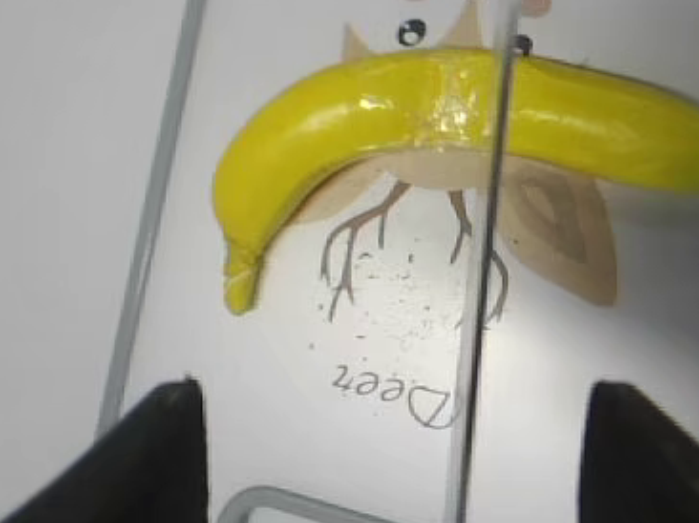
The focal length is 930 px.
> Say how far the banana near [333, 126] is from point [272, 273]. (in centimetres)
6.9 cm.
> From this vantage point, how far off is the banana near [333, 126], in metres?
0.309 m.
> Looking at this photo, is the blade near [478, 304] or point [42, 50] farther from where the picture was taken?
Point [42, 50].
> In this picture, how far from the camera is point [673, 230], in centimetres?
31.2 cm.
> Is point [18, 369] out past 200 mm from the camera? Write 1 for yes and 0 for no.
1
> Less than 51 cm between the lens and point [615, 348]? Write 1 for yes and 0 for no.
1
